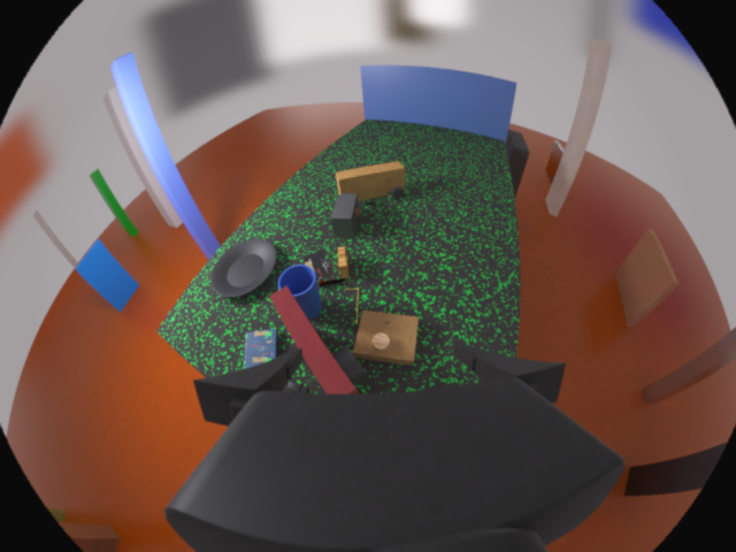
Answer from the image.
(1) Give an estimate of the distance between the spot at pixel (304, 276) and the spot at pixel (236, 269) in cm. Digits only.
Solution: 25
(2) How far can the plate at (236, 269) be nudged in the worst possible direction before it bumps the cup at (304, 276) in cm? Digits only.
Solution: 10
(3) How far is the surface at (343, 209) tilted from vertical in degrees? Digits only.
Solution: 90
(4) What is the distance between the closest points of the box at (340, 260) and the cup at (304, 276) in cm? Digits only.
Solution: 7
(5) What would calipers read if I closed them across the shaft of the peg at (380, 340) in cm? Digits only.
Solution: 3
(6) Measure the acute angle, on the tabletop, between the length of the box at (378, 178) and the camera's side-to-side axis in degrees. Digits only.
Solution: 15
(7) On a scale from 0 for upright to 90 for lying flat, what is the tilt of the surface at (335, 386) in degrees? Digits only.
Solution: 90
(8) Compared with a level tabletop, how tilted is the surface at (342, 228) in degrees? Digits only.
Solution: 90
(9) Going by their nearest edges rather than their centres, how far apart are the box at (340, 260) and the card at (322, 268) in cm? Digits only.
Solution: 2
